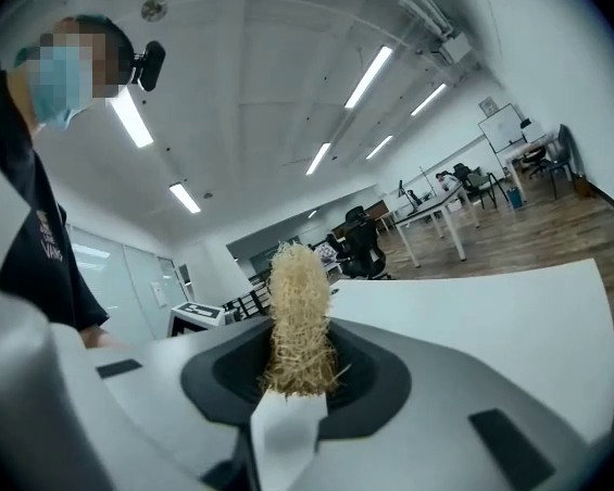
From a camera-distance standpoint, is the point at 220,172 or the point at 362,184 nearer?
the point at 220,172

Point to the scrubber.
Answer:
(299, 318)

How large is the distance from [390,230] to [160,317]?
732.1cm

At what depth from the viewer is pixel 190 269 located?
14.35 inches

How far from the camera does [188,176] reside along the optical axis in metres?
3.205

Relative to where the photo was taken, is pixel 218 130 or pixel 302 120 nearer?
pixel 218 130

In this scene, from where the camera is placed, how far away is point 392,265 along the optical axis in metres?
2.791

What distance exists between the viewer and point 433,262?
2.055 m

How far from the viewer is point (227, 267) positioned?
1.280 ft

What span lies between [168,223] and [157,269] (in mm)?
1915

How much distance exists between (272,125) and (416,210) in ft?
11.077

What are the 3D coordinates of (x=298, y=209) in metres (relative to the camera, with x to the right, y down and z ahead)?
(-0.285, -1.204, 5.310)

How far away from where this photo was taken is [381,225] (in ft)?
20.025

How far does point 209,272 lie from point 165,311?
3.399m

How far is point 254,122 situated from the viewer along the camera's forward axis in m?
2.802

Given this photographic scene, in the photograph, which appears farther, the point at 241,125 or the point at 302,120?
the point at 302,120

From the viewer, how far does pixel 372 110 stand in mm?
3486

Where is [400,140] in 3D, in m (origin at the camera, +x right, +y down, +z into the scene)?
(3.374, -3.705, 4.788)
